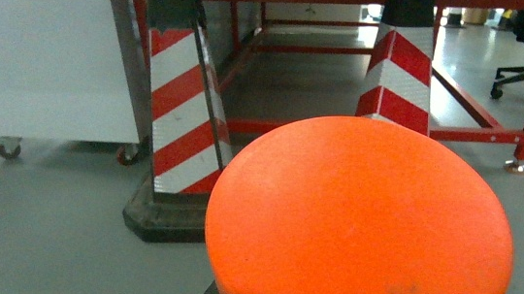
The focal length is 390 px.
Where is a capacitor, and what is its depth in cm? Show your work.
Position in the image: (358, 237)
Opposite edges: (212, 268), (512, 268)
Size in pixels = 512 - 212 = 300 px
Real size ≈ 4.8 cm
Distance = focal length · real size / size in pixels = 390 · 4.8 / 300 = 6.2 cm
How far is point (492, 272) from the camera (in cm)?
6.1
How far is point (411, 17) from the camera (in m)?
0.897
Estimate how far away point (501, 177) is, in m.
1.382
